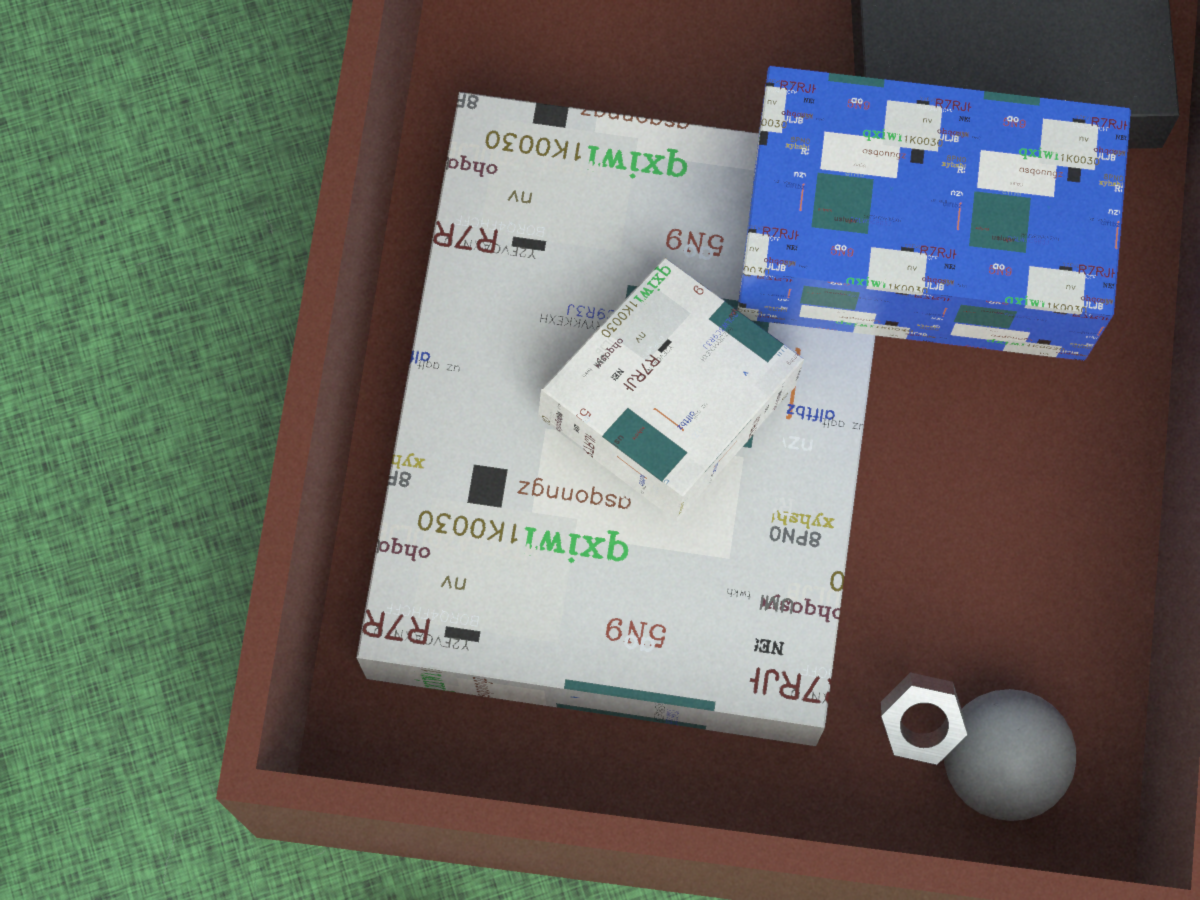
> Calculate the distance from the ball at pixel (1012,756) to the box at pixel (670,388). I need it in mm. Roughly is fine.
It comes to 213 mm.
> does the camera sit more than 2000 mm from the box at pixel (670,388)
no
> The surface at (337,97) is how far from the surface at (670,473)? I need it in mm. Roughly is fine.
About 217 mm, straight-line.
